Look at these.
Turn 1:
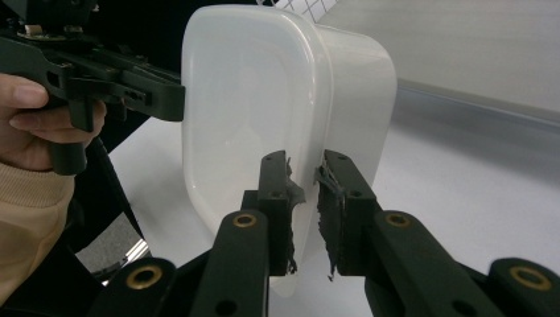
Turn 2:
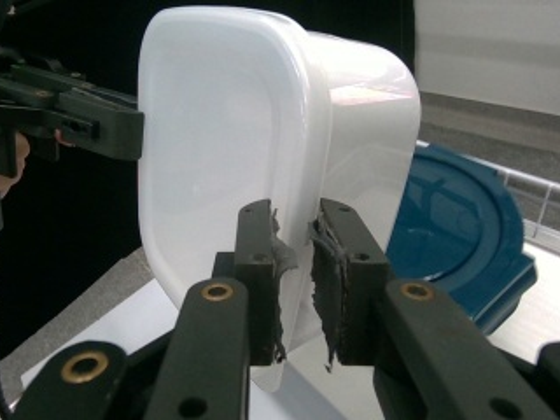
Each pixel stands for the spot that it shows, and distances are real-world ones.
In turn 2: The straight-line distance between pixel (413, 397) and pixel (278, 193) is 5.9 cm.
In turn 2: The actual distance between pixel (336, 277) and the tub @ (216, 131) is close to 8.3 cm.
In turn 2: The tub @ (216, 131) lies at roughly 14.2 cm from the camera.
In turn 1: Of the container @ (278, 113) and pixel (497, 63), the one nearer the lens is the container @ (278, 113).
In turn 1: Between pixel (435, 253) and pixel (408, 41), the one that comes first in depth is pixel (435, 253).
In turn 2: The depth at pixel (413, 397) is 6.6 cm.
